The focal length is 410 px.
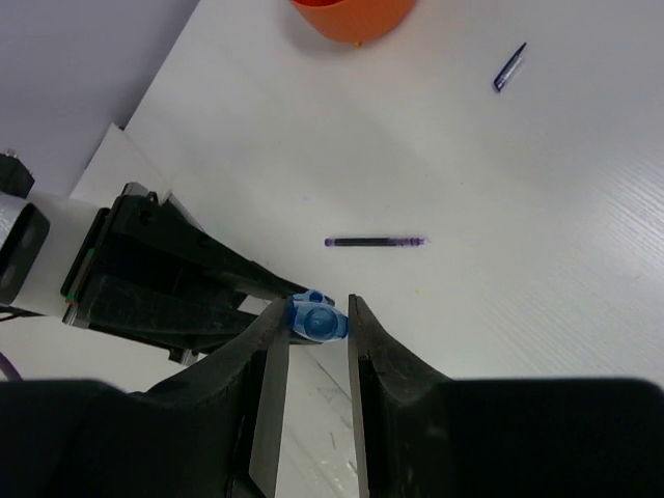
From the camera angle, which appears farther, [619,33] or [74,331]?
[74,331]

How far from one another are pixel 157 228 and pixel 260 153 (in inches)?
13.40

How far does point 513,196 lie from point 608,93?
0.121m

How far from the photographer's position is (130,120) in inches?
25.10

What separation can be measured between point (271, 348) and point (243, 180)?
46.9 centimetres

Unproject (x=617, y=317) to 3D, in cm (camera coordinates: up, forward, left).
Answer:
(-5.8, 35.8, -25.1)

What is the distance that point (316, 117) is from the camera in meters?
0.496

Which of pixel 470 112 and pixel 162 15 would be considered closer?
pixel 470 112

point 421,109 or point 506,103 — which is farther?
point 421,109

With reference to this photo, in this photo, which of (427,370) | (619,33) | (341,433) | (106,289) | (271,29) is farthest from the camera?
(271,29)

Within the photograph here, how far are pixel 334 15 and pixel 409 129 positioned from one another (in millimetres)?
137

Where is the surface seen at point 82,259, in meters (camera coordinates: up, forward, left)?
(-0.004, 0.203, 0.126)

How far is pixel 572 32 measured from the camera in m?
0.385

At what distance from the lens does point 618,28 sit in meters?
0.369

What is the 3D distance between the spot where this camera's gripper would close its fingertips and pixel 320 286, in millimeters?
335

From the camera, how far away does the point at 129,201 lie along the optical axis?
20.5cm

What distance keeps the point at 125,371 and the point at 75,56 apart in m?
0.458

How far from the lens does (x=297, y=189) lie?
1.648 ft

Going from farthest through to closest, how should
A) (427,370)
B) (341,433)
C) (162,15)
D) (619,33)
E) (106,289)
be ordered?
(162,15) → (341,433) → (619,33) → (106,289) → (427,370)

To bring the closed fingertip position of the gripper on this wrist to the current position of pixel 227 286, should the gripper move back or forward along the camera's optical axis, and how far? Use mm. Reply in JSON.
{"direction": "forward", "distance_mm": 84}

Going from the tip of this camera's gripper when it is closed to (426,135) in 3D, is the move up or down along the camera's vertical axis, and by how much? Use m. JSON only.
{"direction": "up", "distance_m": 0.144}

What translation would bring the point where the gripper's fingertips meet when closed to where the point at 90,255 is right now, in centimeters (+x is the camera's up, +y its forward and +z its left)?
(1.7, 5.0, 11.4)

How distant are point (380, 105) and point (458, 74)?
0.088 m

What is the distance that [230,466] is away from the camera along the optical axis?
6.4 cm

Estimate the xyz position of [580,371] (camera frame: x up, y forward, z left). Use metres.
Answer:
(-0.109, 0.369, -0.224)

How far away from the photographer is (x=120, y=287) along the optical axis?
193 mm

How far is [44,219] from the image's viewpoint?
6.93 inches
